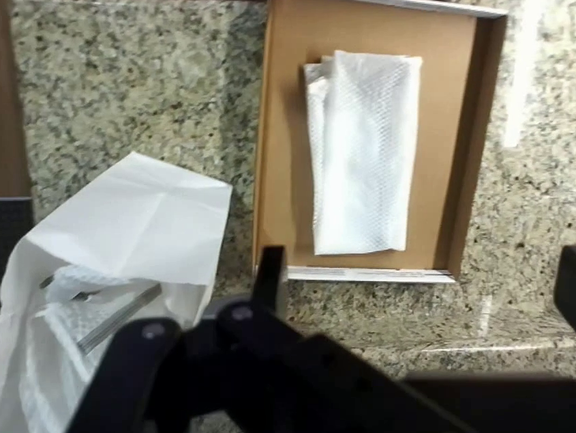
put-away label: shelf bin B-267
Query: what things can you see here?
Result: a shallow brown box, a folded white textured item, an open white bag or wrapper, a speckled countertop and some dark gripper parts.
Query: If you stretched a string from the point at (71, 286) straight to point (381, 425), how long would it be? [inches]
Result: approx. 15.1 inches
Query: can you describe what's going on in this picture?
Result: a folded white textured item lies in a shallow brown cardboard box on a speckled stone countertop, with an open white bag or wrapper at the lower left and dark gripper parts along the bottom.
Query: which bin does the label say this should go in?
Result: bin B-267
